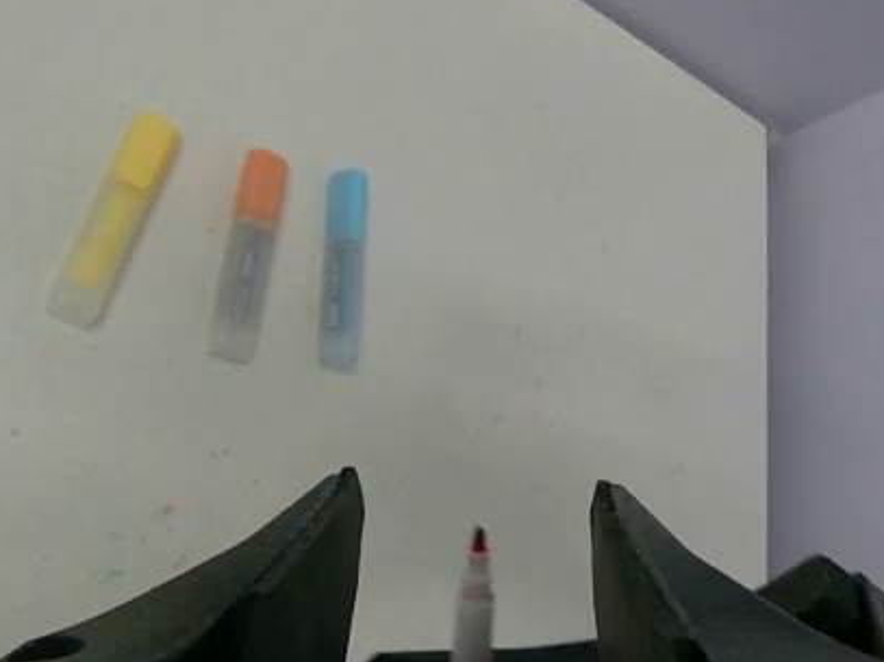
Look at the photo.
From the camera's perspective, should a hand pushing the cap seen at (261, 187) sideways toward the gripper start on its right or left side?

left

Seen from the wrist camera, if the arm fetches the cap seen at (261, 187) and brings it back to the gripper's starting point, is the trip out a move to the left?

yes

